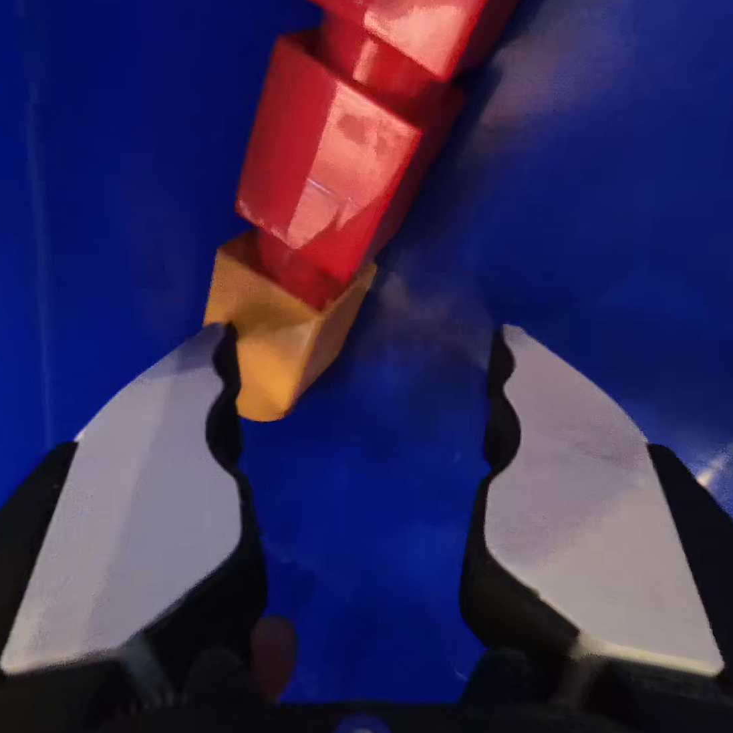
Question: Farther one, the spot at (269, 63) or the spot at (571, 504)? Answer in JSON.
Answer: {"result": "spot at (269, 63)"}

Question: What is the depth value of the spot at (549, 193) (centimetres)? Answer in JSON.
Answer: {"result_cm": 12.1}

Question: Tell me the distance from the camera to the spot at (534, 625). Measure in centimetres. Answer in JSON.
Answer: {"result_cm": 6.5}

